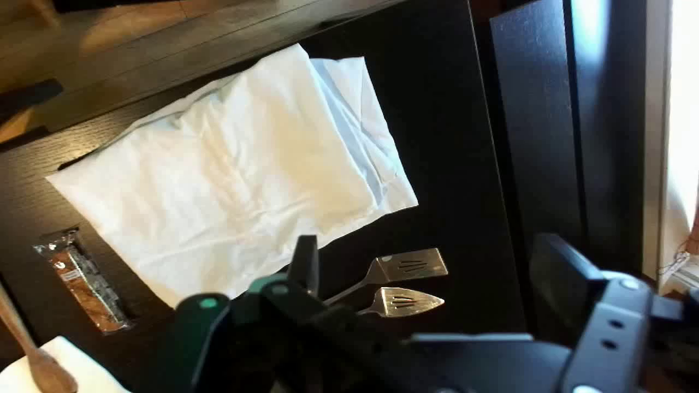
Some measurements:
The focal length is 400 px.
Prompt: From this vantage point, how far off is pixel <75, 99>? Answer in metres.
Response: around 1.060 metres

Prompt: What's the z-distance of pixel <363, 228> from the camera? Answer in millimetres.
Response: around 585 millimetres

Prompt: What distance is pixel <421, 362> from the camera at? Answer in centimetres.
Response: around 7.7 centimetres

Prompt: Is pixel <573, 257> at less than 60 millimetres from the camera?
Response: no

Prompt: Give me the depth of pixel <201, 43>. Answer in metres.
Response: around 1.070 metres

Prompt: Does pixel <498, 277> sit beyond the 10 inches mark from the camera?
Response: yes

